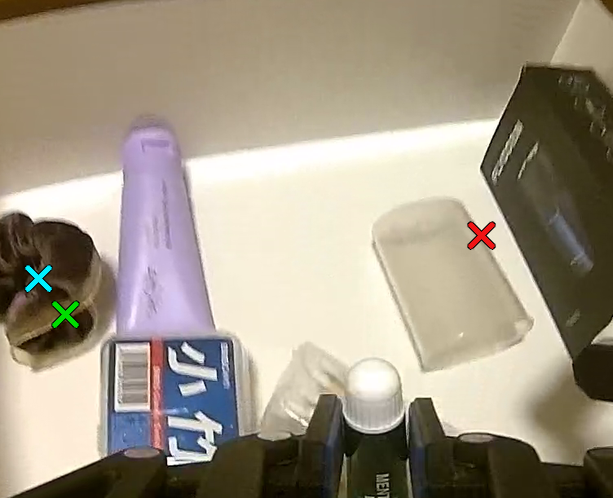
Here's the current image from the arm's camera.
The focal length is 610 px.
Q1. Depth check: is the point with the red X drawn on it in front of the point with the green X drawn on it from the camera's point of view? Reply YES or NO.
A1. NO

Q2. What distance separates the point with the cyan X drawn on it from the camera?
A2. 225mm

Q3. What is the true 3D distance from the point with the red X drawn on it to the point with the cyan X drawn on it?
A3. 205mm

